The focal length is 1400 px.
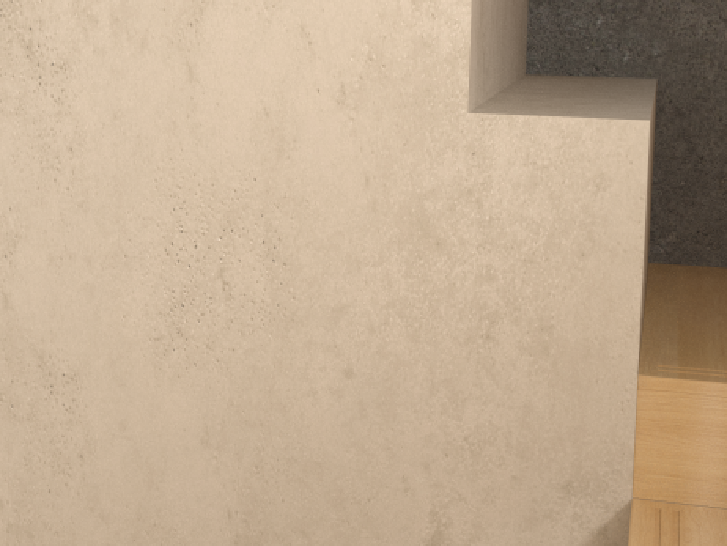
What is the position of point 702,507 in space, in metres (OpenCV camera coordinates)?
(0.47, 0.32, 2.03)

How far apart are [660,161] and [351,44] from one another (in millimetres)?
945

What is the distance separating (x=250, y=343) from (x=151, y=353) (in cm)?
16

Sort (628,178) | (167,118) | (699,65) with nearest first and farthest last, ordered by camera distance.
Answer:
(628,178) → (167,118) → (699,65)

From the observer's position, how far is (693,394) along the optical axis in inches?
78.9

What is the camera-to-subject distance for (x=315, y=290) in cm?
209

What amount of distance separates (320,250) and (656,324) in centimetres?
59

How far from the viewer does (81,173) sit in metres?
2.13

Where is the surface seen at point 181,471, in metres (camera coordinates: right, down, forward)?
(-0.28, 0.31, 2.20)

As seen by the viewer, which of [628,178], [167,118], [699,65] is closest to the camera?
[628,178]

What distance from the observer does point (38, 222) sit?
2.17 meters

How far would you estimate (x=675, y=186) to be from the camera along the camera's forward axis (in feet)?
8.98

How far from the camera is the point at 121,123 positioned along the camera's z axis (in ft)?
6.90

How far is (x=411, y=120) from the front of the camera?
2.01 metres

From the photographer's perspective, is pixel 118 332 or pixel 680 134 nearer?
pixel 118 332

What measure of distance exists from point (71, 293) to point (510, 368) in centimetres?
69

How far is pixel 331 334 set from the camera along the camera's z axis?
6.89 ft

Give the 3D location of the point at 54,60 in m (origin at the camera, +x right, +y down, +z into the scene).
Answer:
(-0.48, -0.33, 2.11)

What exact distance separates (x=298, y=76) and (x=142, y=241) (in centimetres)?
36

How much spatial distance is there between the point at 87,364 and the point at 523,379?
68 cm

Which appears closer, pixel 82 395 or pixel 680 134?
pixel 82 395

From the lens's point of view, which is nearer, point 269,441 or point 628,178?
point 628,178

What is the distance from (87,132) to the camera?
2.12 meters
